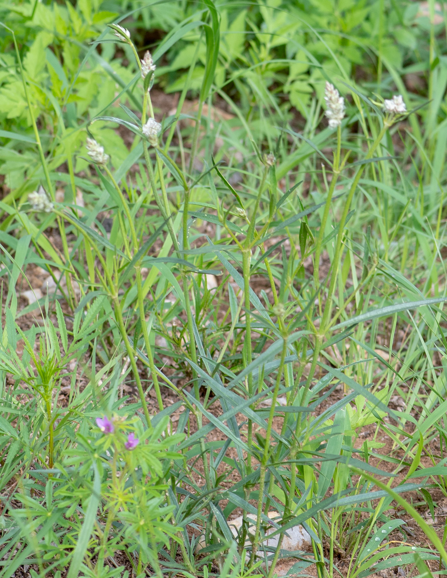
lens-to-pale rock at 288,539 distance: 70.6 centimeters
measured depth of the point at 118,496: 54.8 centimeters
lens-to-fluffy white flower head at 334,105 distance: 51.4 centimeters
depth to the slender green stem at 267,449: 57.4 centimeters
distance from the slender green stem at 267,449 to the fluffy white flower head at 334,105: 23.5 centimeters
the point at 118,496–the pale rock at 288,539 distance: 21.5 centimeters
